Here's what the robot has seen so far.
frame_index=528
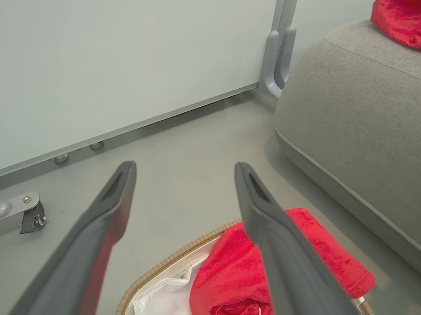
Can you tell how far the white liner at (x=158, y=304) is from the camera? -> Approximately 34.1 centimeters
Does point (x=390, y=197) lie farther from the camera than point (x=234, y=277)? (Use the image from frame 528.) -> Yes
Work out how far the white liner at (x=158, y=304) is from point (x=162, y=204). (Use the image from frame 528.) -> Approximately 25.6 centimeters
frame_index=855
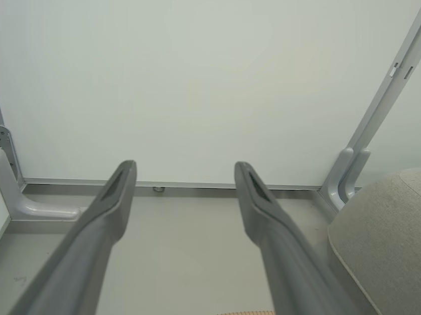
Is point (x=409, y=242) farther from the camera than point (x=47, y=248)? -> No
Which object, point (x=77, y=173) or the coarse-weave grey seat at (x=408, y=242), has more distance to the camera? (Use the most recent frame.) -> Point (x=77, y=173)
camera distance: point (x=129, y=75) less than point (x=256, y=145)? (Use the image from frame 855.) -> Yes
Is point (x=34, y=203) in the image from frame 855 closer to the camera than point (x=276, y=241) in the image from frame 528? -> No
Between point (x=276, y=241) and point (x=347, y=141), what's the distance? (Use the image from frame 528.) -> Approximately 44.0 centimeters
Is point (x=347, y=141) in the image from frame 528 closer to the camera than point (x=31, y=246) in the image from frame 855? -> Yes
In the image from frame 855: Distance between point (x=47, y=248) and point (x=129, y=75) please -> Approximately 46.4 centimeters
